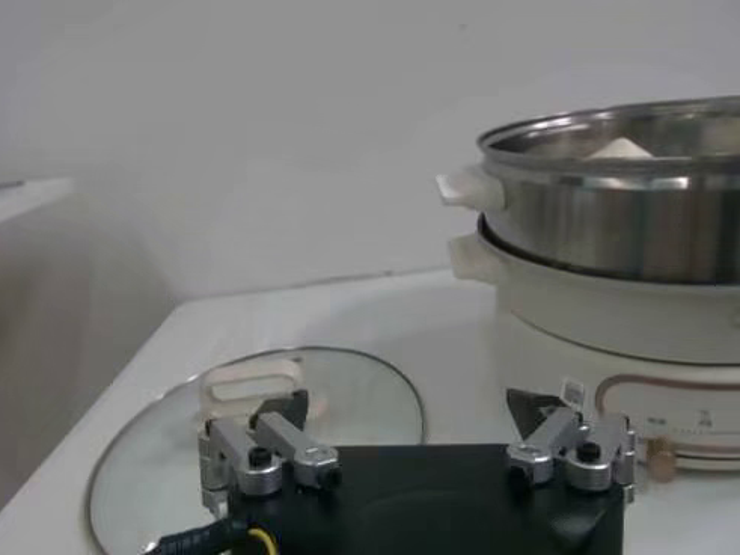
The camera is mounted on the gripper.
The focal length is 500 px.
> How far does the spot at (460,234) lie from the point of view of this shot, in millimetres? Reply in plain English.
The spot at (460,234) sits about 713 mm away.
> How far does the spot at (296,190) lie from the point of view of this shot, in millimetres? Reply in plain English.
The spot at (296,190) sits about 691 mm away.
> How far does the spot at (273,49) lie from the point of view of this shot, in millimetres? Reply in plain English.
The spot at (273,49) sits about 624 mm away.
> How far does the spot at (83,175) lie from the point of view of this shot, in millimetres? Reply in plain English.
The spot at (83,175) sits about 682 mm away.
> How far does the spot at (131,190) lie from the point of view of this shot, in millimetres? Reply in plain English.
The spot at (131,190) sits about 690 mm away.
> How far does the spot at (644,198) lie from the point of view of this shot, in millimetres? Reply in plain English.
The spot at (644,198) sits about 271 mm away.
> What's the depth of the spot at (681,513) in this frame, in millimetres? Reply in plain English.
308 mm.
